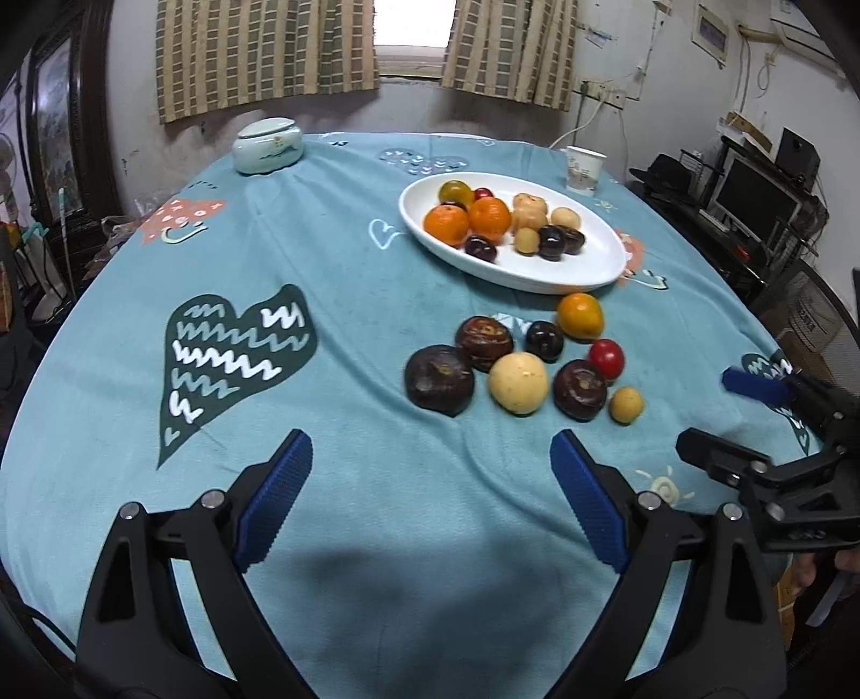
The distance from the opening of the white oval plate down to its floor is 30 mm.
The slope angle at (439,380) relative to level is 7°.
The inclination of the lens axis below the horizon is 49°.
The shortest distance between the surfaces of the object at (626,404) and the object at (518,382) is 54 mm.
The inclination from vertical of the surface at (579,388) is 82°.
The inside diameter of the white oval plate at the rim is 242 mm.
